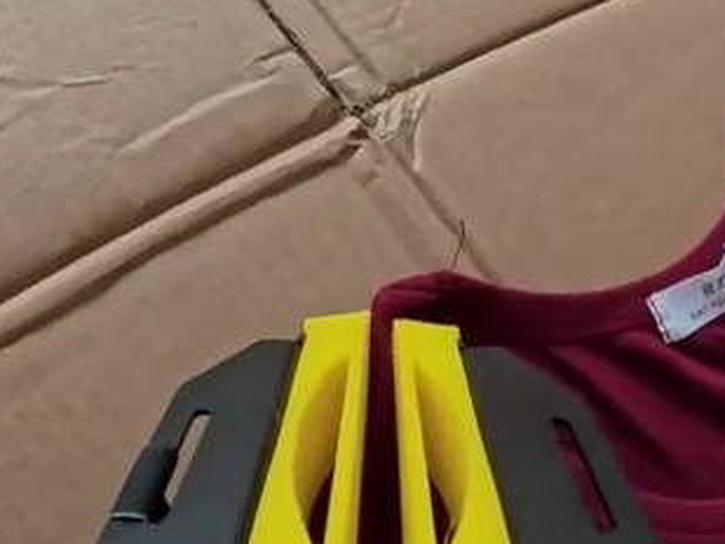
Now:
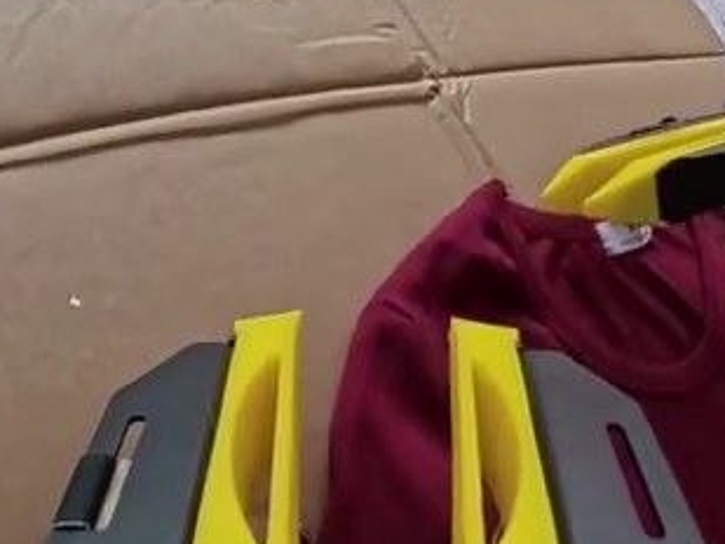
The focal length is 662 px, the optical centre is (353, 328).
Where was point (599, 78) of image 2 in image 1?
[658, 5]
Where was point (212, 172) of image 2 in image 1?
[3, 410]
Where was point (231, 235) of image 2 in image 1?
[31, 496]
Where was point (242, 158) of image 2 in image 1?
[42, 374]
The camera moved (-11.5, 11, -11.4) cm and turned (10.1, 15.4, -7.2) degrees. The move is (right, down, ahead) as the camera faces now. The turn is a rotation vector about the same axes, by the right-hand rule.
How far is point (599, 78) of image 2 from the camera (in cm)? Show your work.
In image 1: (658, 5)
Lens distortion: too large to triangulate
Estimated depth ≈ 54.4 cm
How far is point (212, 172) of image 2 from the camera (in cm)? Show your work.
In image 1: (3, 410)
Lens distortion: too large to triangulate
Estimated depth ≈ 27.8 cm
